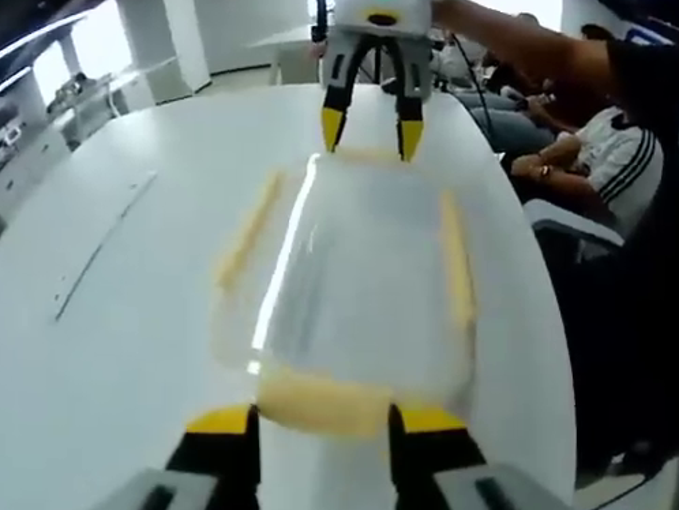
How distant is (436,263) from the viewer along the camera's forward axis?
26.6cm

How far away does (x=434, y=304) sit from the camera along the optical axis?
0.237 meters

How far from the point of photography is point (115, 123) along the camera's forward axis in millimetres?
716

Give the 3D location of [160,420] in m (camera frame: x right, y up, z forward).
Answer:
(-0.144, -0.133, 0.170)

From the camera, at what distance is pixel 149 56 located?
2.794m

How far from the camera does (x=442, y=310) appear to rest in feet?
0.764

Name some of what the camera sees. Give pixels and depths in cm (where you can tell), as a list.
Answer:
- striped shirt (601, 139)
- white table (83, 357): 19.6 cm
- clear storage box (357, 274)
- yellow end latch (323, 401)

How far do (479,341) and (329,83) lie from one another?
26.1cm

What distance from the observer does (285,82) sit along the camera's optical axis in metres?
2.482

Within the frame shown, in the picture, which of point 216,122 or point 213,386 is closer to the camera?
point 213,386

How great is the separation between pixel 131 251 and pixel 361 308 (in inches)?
11.43

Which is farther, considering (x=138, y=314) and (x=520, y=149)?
(x=520, y=149)

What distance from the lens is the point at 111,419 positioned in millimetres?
161

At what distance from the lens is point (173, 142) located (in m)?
0.492

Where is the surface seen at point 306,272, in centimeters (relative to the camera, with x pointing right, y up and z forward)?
(-3.0, -1.5, 26.1)

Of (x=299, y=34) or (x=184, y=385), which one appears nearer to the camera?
(x=184, y=385)

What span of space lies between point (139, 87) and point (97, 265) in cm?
301.0

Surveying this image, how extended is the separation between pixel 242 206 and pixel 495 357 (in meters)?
0.319
